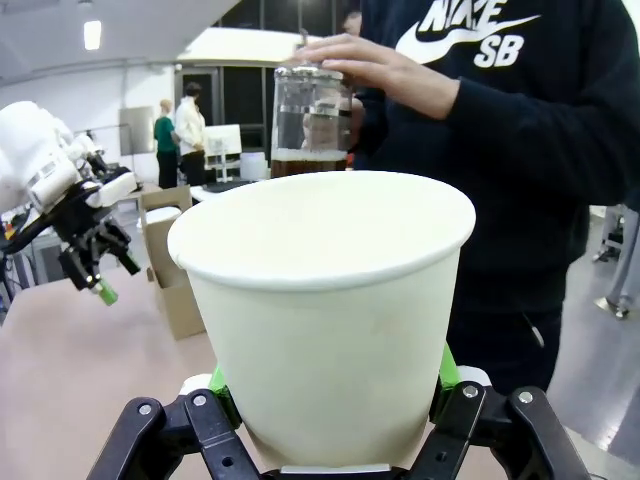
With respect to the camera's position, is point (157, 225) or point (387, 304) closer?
point (387, 304)

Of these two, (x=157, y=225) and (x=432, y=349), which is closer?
(x=432, y=349)

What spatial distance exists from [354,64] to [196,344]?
0.449m

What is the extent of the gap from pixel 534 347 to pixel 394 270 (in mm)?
480

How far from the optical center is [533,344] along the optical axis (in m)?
0.429

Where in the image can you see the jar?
[310, 120]

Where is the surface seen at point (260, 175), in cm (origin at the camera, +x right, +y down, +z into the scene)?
(-77.4, -93.2, 462.3)

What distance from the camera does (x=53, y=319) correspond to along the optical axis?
57.2cm

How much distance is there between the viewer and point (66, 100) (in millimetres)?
4460

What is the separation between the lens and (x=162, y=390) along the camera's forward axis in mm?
422

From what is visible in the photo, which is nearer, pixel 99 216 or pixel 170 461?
pixel 170 461

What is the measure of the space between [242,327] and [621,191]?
0.417 meters

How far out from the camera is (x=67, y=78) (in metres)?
4.355

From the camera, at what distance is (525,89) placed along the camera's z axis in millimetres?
342

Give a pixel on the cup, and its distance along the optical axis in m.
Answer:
[325, 299], 0.067 m

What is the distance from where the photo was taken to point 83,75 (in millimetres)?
4498

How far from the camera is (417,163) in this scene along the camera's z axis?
1.506 ft

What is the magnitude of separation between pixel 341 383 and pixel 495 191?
1.258 feet

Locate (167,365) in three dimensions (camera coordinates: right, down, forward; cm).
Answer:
(-22.0, 17.0, 47.7)
